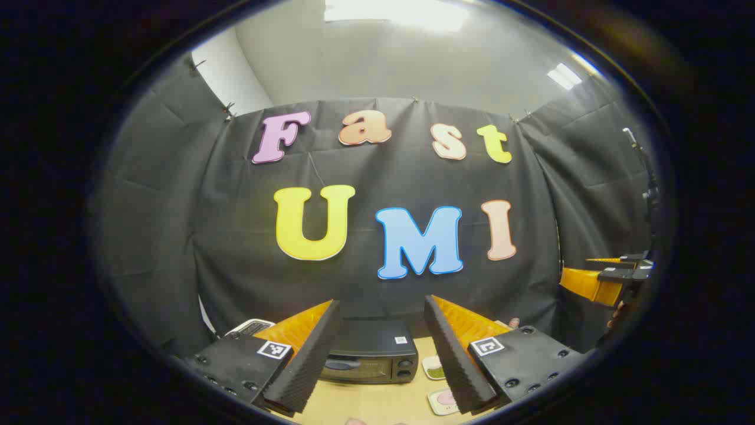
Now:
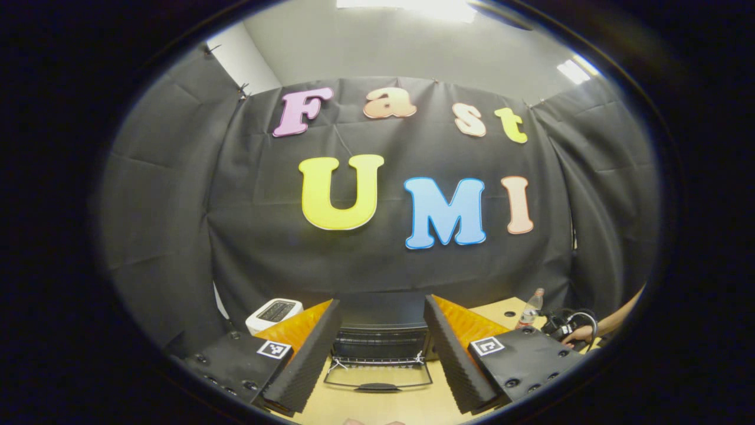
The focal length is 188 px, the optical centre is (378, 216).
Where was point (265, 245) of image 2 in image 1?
[244, 270]
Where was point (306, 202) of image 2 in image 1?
[280, 233]
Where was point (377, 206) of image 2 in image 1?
[348, 238]
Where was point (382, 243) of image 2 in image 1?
[355, 272]
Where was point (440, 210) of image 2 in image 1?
[414, 240]
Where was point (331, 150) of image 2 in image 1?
[304, 180]
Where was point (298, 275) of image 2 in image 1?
[275, 300]
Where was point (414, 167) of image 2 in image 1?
[387, 196]
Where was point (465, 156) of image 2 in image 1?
[442, 181]
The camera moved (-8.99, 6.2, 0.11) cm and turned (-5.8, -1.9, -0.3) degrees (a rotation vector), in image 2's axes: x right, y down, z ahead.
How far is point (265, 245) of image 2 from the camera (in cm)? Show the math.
Same point in image 1: (244, 270)
Lens distortion: too large to triangulate
Depth: about 71.2 cm
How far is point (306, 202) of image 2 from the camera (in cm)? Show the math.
Same point in image 1: (280, 233)
Lens distortion: too large to triangulate
Depth: about 73.0 cm
